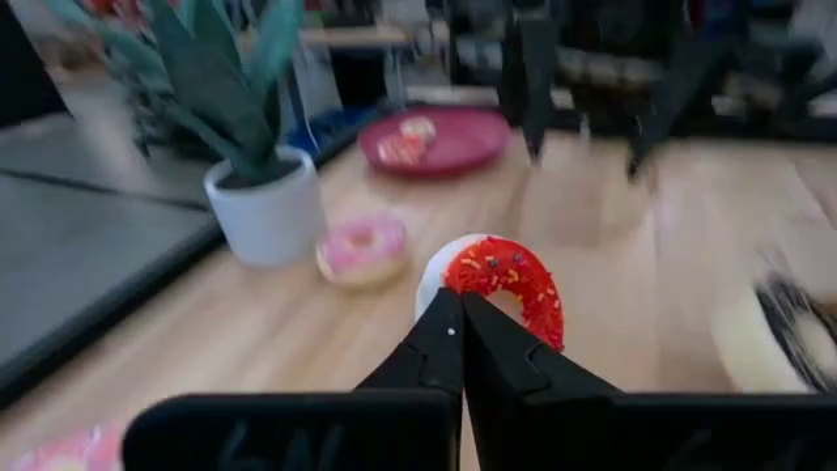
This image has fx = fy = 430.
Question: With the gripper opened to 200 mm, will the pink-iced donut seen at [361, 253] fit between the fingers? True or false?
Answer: True

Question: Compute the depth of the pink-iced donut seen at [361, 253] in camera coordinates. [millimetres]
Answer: It's about 340 mm away.

